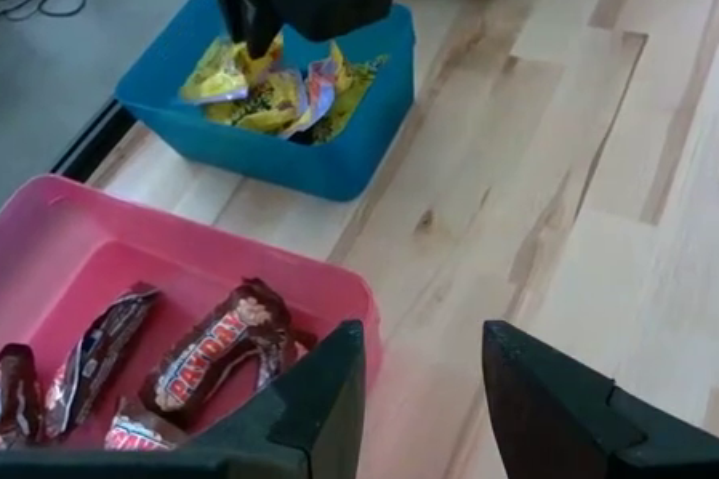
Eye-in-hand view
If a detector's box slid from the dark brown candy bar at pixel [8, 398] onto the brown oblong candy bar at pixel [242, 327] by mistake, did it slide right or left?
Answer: right
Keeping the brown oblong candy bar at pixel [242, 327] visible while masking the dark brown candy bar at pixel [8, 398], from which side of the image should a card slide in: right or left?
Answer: left
